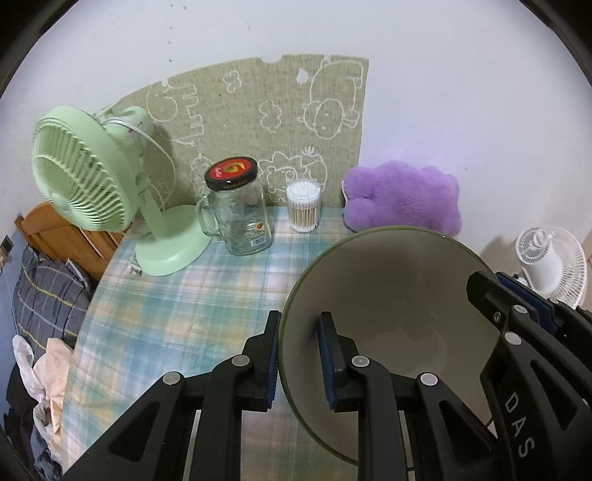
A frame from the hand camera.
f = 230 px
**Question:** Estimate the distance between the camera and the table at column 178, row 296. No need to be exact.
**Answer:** 0.31 metres

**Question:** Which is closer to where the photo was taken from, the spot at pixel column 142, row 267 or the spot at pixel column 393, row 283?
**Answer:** The spot at pixel column 393, row 283

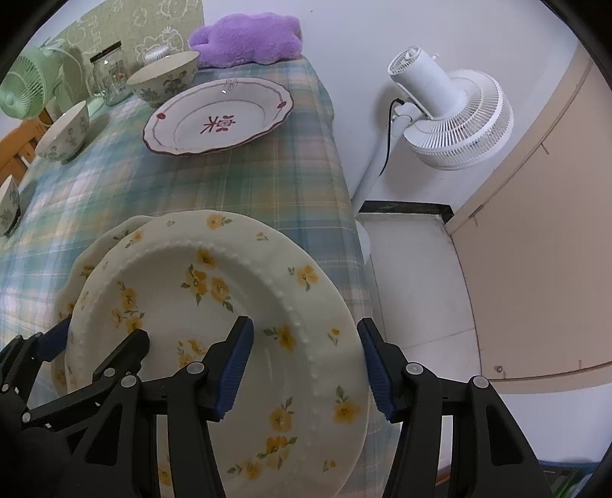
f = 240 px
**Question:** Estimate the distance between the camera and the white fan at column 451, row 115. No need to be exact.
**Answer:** 0.33 metres

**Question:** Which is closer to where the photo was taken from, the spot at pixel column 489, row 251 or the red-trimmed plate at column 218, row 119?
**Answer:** The red-trimmed plate at column 218, row 119

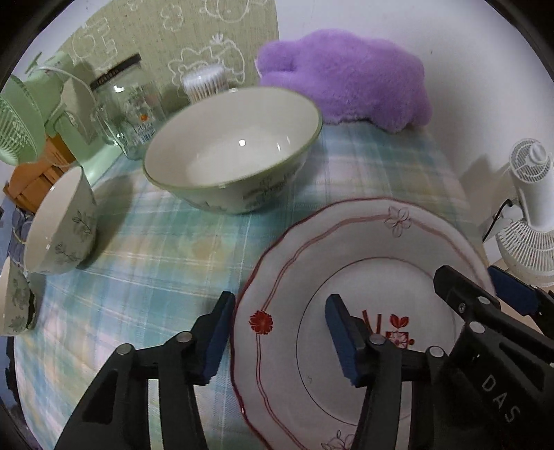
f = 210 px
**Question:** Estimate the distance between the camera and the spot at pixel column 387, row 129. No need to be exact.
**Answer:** 0.21 metres

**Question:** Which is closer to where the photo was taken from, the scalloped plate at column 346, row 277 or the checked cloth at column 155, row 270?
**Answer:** The scalloped plate

